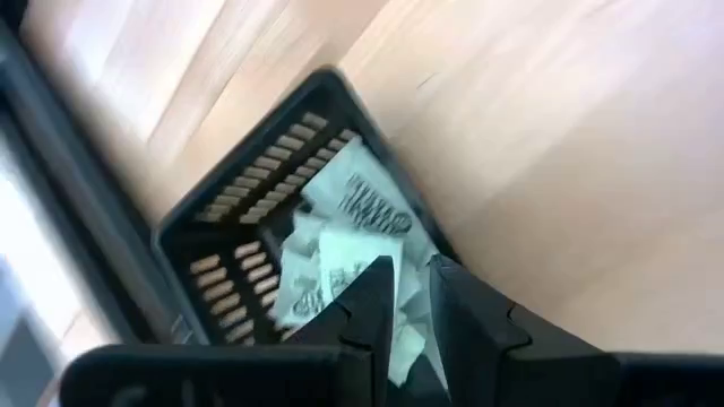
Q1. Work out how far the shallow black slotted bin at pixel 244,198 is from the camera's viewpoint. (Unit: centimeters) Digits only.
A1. 16.8

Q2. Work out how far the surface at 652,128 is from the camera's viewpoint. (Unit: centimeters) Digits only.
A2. 12.8

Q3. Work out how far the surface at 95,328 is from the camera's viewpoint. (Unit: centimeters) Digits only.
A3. 29.4

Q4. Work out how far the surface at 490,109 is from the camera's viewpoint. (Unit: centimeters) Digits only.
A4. 15.0

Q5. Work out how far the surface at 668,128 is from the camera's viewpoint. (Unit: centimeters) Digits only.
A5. 12.6

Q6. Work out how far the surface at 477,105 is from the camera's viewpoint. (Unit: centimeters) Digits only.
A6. 15.2

